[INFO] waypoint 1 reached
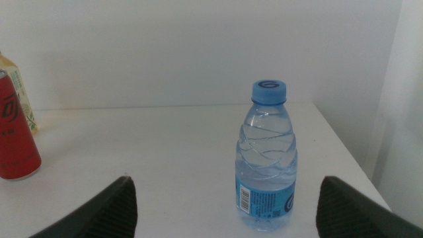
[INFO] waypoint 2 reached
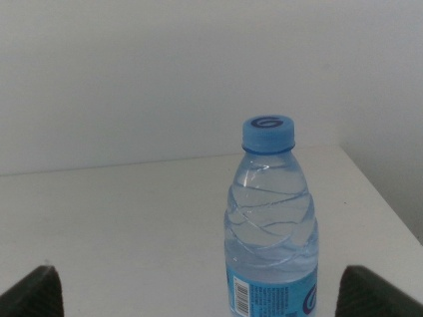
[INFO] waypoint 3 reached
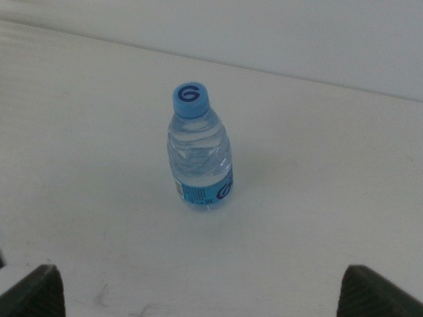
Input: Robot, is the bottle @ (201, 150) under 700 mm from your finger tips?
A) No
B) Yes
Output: B) Yes
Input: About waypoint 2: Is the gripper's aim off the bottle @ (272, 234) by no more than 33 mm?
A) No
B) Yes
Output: A) No
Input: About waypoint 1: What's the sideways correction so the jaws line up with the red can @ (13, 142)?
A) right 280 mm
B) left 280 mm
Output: B) left 280 mm
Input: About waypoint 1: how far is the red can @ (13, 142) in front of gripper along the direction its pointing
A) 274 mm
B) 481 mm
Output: A) 274 mm
